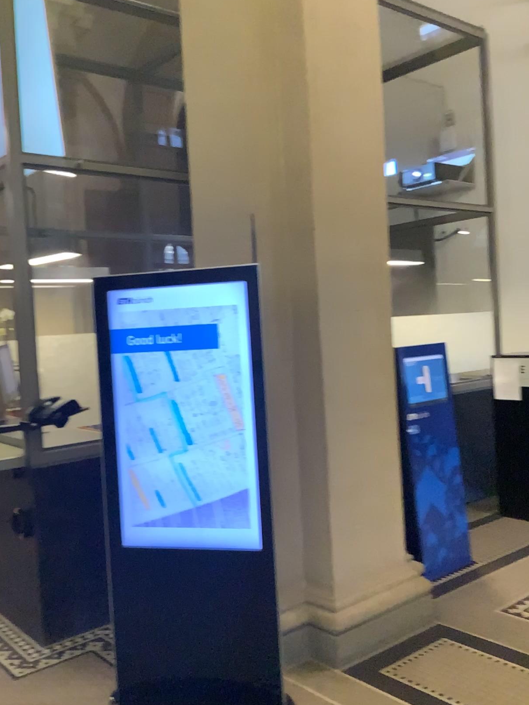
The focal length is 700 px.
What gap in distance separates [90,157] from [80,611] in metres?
2.53

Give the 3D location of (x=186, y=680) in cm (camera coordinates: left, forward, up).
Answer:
(33, 294, -137)

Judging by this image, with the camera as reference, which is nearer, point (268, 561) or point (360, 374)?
point (268, 561)

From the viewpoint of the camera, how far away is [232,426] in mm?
2888

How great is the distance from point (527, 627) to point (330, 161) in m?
2.47

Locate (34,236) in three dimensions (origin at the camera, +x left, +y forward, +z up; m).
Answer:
(1.20, 3.65, 0.61)

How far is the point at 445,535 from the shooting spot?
425cm

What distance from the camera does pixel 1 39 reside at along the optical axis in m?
3.52

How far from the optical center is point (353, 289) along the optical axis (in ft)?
11.4

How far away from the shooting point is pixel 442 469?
4.25 m

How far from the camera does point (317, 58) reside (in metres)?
3.27

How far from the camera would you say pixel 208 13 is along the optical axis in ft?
11.0

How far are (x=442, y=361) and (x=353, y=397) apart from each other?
118cm

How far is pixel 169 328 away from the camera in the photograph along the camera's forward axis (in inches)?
115

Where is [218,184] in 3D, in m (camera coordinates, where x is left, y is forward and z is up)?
(0.22, 3.44, 0.83)

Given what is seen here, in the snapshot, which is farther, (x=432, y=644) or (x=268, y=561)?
(x=432, y=644)

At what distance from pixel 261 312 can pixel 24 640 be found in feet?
6.74

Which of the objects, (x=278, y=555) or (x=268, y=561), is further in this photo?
(x=278, y=555)

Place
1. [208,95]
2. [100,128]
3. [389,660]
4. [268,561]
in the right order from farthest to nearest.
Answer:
[100,128] > [208,95] > [389,660] > [268,561]

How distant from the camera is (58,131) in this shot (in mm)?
3787

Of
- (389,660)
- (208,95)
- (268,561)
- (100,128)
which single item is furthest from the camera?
(100,128)

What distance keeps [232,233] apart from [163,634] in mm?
1855

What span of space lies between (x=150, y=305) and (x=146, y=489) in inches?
30.9
